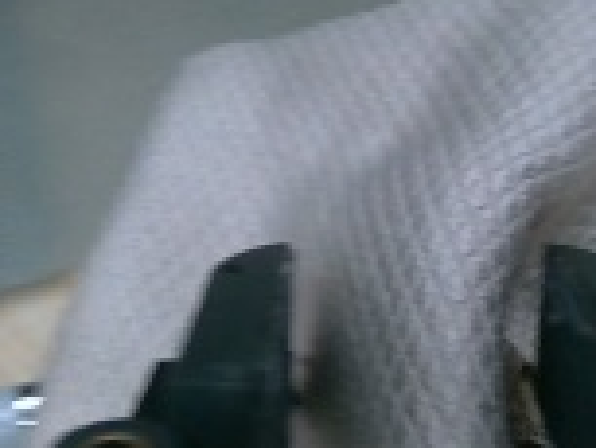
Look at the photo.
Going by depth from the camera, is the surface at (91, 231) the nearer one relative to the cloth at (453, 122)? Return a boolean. False
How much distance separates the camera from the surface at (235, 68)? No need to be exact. About 15 cm
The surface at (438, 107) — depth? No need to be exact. About 11 cm
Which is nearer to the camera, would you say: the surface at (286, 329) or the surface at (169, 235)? The surface at (286, 329)
